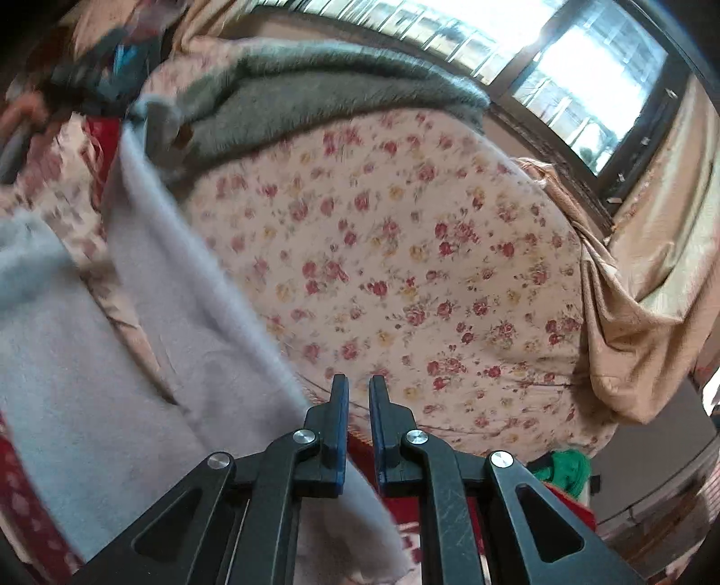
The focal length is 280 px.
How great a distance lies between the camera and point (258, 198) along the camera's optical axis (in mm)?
441

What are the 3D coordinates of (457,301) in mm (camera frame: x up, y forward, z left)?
(13, 433, -167)

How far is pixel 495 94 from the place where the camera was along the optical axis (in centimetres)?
48.7

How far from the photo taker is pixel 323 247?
43.4 centimetres

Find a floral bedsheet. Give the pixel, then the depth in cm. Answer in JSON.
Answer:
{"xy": [427, 270], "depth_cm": 42.9}

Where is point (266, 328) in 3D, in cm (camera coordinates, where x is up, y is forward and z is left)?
(-3.0, 43.0, 14.4)

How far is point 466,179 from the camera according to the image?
39.2 centimetres

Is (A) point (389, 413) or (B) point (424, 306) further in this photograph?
(B) point (424, 306)

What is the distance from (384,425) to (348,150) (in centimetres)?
44.9

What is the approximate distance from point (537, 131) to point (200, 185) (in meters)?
0.816

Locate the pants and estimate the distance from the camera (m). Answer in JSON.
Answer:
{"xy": [202, 353], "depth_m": 0.168}

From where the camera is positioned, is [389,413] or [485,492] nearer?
[485,492]

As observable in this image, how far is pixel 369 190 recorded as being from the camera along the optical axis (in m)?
0.417

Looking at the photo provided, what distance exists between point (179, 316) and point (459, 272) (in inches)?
15.37

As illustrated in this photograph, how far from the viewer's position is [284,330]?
429 mm

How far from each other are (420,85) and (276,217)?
357 mm

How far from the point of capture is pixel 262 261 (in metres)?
0.434

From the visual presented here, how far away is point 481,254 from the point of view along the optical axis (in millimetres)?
405
